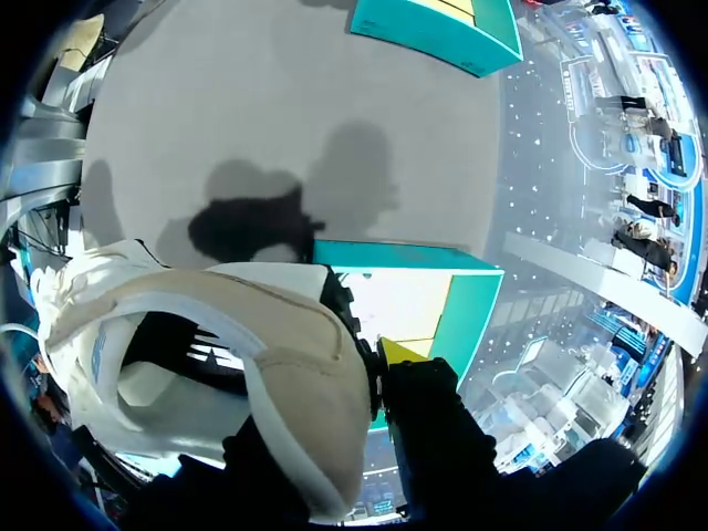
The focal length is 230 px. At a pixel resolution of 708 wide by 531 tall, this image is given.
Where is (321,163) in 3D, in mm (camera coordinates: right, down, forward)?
(-62, -151, 361)

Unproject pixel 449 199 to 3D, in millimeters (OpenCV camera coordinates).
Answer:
(178, -110, 430)

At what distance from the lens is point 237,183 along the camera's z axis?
33.8 centimetres

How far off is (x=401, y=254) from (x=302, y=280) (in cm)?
24.8

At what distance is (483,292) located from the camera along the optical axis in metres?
0.378

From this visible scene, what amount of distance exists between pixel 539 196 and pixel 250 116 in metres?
0.695

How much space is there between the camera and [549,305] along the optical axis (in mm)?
638

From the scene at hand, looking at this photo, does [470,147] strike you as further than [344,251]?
Yes

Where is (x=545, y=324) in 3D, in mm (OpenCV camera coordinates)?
(728, 271, 671)

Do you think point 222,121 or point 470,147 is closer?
point 222,121

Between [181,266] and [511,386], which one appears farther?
[511,386]

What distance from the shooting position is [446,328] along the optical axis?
1.558 ft

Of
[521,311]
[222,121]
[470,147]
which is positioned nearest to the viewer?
[222,121]

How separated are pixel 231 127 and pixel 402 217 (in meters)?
0.342

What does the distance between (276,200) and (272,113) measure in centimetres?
15.1

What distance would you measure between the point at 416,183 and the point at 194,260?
43.4 centimetres

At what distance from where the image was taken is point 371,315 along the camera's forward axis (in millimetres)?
457

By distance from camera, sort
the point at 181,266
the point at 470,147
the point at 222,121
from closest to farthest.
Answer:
1. the point at 222,121
2. the point at 181,266
3. the point at 470,147

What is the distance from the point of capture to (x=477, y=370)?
621 millimetres

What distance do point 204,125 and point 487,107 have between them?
568mm

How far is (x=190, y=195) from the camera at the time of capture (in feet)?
1.053

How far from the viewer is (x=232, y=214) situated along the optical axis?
351 millimetres

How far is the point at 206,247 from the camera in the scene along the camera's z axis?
35.4 centimetres
